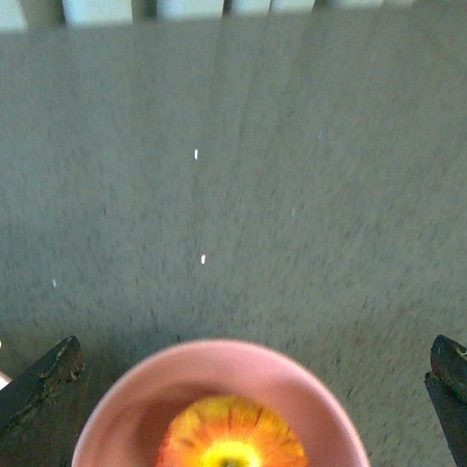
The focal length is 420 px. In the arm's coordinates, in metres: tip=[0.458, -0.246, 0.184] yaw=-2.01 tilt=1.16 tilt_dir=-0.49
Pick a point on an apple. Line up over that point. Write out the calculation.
Apple: pixel (231, 465)
Spot straight below the gripper: (200, 429)
Offset right in the picture ≈ 0.013 m
Offset up in the picture ≈ -0.013 m
Picture right, in the arm's axes = (cos(yaw), sin(yaw)) = (cos(-2.01), sin(-2.01)) = (-0.425, -0.905)
Picture up, in the arm's axes = (-sin(yaw), cos(yaw)) = (0.905, -0.425)
Move = offset right · picture right + offset up · picture up = 0.013 · (-0.425, -0.905) + (-0.013) · (0.905, -0.425) = (-0.017, -0.006) m
Target = tip + move = (0.458, -0.246) + (-0.017, -0.006) = (0.441, -0.252) m
Length of the move = √((-0.017)² + (-0.006)²) = 0.018 m
Lined up to begin with (within 0.02 m)? 0.018 < 0.02, so yes
